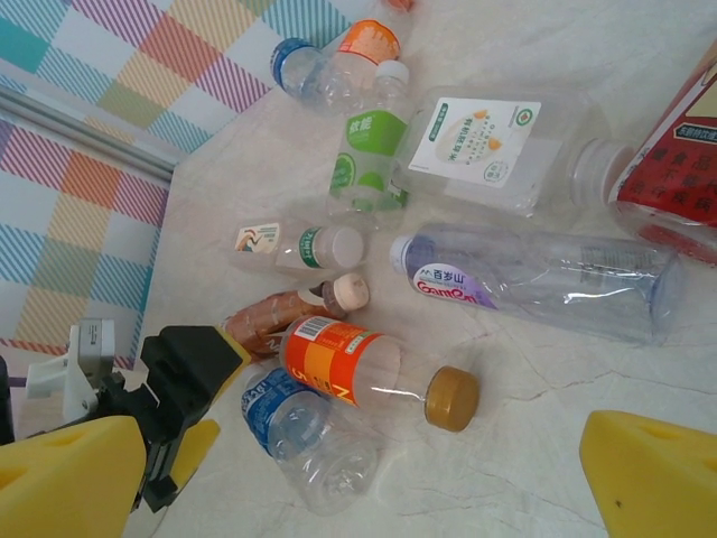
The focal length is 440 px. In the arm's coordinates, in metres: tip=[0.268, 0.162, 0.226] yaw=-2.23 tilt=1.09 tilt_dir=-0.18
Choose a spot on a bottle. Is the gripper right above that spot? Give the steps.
Bottle: at (613, 288)
Where the gripper would land: (623, 461)
Error right in the picture ≈ 0.026 m, after correcting for the viewing angle (in raw pixels, the point is left of the landing spot)
Error up in the picture ≈ 0.079 m
Picture right, in the arm's axes = (cos(yaw), sin(yaw)) = (cos(-2.23), sin(-2.23)) = (-0.612, -0.790)
Picture up, in the arm's axes = (-sin(yaw), cos(yaw)) = (0.790, -0.612)
Move = error right * picture right + error up * picture up = 0.026 * (-0.612, -0.790) + 0.079 * (0.790, -0.612) = (0.046, -0.069) m
Goal = tip + move = (0.268, 0.162) + (0.046, -0.069) = (0.314, 0.093) m
Distance to move = sqrt(0.046^2 + (-0.069)^2) = 0.083 m
Lined up (within 0.02 m)? 0.083 >= 0.02, so no
